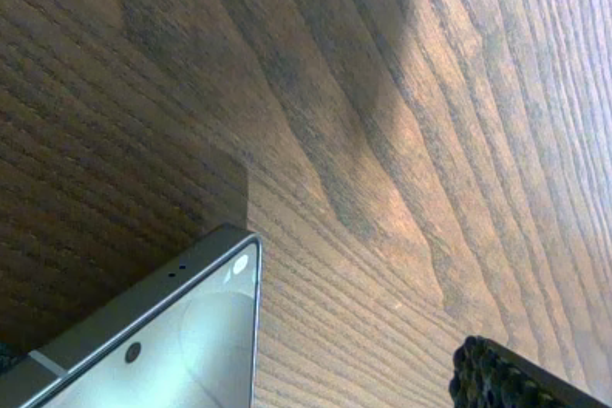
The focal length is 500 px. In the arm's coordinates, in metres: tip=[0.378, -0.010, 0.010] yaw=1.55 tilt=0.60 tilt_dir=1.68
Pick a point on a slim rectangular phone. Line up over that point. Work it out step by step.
Slim rectangular phone: at (130, 396)
Spot straight below the gripper: (212, 350)
Offset right in the image ≈ -0.020 m
Offset up in the image ≈ 0.004 m
Image right, in the arm's axes = (cos(yaw), sin(yaw)) = (cos(1.55), sin(1.55)) = (0.021, 1.000)
Image up, in the arm's axes = (-sin(yaw), cos(yaw)) = (-1.000, 0.021)
Move = offset right × image right + offset up × image up = -0.020 × (0.021, 1.000) + 0.004 × (-1.000, 0.021) = (-0.004, -0.020) m
Target = tip + move = (0.378, -0.010) + (-0.004, -0.020) = (0.374, -0.030) m
Distance to move = √((-0.004)² + (-0.020)²) = 0.02040 m
Lined up already (within 0.02 m)? 0.02040 ≥ 0.02, so no
